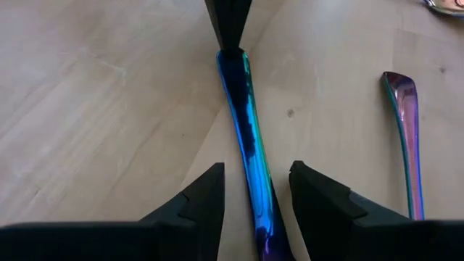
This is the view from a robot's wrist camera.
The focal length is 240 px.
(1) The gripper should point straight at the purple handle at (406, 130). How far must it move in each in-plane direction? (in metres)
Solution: Right 0.084 meters, up 0.011 meters.
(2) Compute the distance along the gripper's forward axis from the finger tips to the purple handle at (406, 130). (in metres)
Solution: 0.024 meters.
